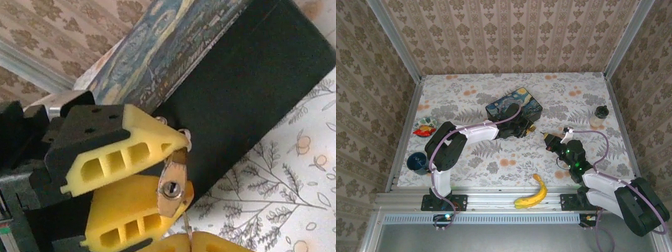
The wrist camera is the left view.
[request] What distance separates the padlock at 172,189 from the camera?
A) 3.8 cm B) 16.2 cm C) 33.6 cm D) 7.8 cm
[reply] B)
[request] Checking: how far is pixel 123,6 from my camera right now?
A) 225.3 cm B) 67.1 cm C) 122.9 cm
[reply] B)
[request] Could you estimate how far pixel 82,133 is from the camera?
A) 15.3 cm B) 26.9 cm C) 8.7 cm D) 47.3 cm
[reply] A)
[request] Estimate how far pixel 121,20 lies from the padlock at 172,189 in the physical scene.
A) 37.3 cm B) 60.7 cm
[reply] B)
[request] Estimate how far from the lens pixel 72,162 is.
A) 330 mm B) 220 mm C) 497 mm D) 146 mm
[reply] D)
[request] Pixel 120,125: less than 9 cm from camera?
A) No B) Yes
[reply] A)
